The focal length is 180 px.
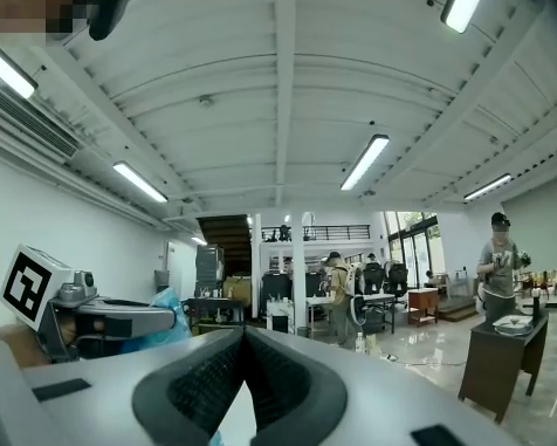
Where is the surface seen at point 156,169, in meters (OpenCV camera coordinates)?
(-1.642, -0.787, 2.049)

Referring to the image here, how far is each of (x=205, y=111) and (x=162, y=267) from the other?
4.218 metres

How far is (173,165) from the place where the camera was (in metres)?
2.331

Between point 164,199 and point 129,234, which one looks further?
point 129,234

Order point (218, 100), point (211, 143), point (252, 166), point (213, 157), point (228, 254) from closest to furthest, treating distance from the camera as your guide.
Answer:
1. point (218, 100)
2. point (211, 143)
3. point (213, 157)
4. point (252, 166)
5. point (228, 254)

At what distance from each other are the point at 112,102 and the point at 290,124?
74.48 inches

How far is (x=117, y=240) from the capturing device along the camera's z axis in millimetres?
2660

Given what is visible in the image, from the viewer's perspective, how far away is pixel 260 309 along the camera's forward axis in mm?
3391

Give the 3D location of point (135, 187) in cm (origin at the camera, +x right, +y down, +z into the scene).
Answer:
(-258.3, -71.9, 260.2)

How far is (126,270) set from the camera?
2.804 meters

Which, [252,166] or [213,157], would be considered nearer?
[213,157]

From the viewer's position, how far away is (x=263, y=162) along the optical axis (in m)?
2.541

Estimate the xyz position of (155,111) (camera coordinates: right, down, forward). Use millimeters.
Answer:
(-1220, -1203, 1426)

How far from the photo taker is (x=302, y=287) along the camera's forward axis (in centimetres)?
319.1

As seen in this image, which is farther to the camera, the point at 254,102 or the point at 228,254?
the point at 228,254

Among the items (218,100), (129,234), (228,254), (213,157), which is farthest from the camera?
(228,254)

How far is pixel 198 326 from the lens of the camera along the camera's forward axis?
2635 mm

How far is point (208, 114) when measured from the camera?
1635 millimetres

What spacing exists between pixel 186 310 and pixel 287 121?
166.18 inches

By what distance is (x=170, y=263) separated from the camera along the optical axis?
4403 mm

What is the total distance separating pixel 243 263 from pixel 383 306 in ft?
12.064

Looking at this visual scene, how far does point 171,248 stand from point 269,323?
143.82 inches

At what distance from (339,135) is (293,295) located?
2969 mm
